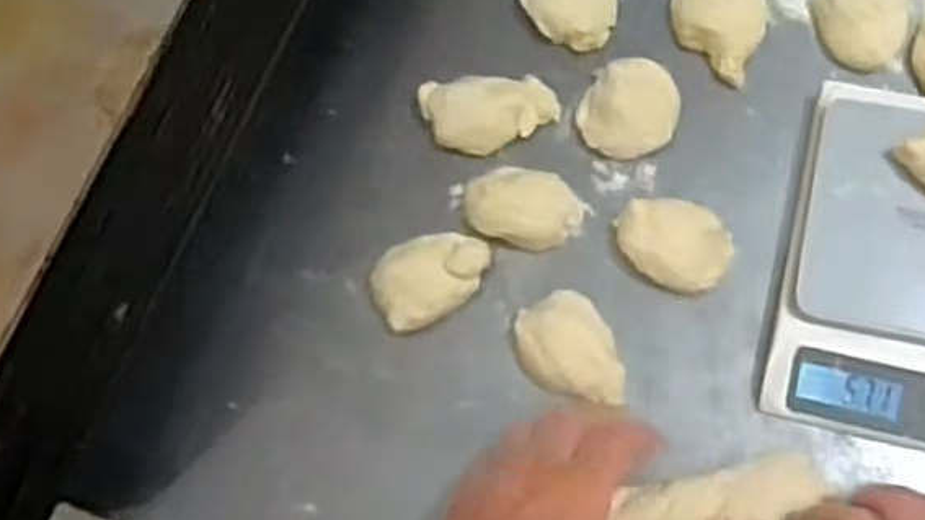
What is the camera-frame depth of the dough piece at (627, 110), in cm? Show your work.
Opposite edges: (574, 111), (681, 110)
Physical size parallel to the image plane ≈ 6.3 cm
Apparent size = sqrt((681 - 574)^2 + (111 - 110)^2) = 107 px
Focal length ≈ 1080 px
Distance from the camera = focal length * physical size / apparent size = 1080 * 6.3 / 107 = 63.6 cm
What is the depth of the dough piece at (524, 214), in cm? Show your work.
Opposite edges: (462, 197), (585, 219)
Physical size parallel to the image plane ≈ 7.2 cm
Apparent size = sqrt((585 - 462)^2 + (219 - 197)^2) = 125 px
Distance from the camera = focal length * physical size / apparent size = 1080 * 7.2 / 125 = 62.2 cm
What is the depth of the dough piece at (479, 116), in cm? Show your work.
Opposite edges: (423, 123), (560, 104)
Physical size parallel to the image plane ≈ 8.2 cm
Apparent size = sqrt((560 - 423)^2 + (123 - 104)^2) = 138 px
Distance from the camera = focal length * physical size / apparent size = 1080 * 8.2 / 138 = 64.2 cm
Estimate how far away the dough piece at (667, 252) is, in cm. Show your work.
Opposite edges: (616, 246), (734, 246)
Physical size parallel to the image plane ≈ 6.6 cm
Apparent size = 734 - 616 = 118 px
Distance from the camera = focal length * physical size / apparent size = 1080 * 6.6 / 118 = 60.4 cm
